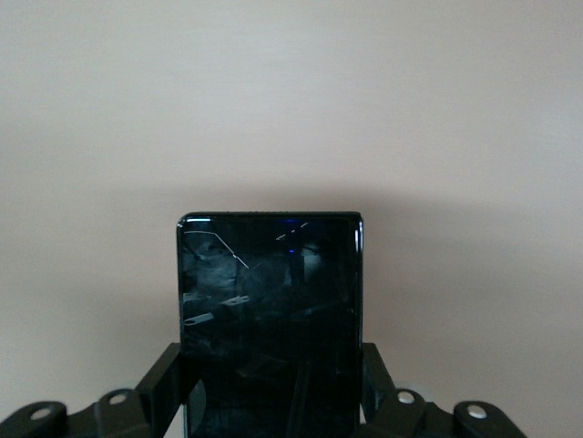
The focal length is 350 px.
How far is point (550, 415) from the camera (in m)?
0.26
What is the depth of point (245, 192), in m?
0.23
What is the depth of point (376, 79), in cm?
21.1
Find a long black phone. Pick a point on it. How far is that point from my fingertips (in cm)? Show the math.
Where the fingertips would meet: at (272, 356), depth: about 16.4 cm
Long black phone: at (270, 282), depth: about 12.9 cm
Forward = object depth - fingertip depth = 12.9 - 16.4 = -3.5 cm
Right of the fingertips: about 0.1 cm
Down from the fingertips: about -4.1 cm
Distance = sqrt(forward^2 + right^2 + down^2) = sqrt((-3.5)^2 + 0.1^2 + (-4.1)^2) = 5.4 cm
